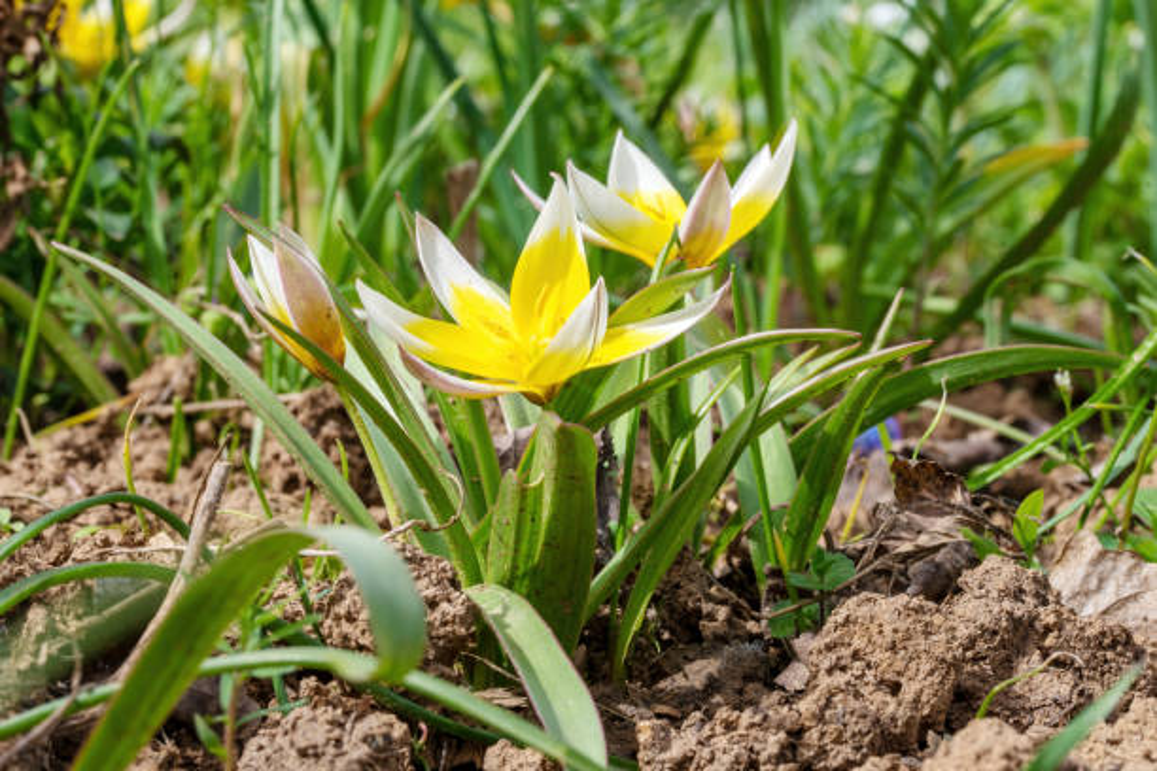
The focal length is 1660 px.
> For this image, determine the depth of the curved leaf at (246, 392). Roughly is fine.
Approximately 259 millimeters.
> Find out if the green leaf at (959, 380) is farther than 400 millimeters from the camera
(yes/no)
no
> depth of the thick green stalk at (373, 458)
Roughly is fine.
The depth is 273 millimeters.
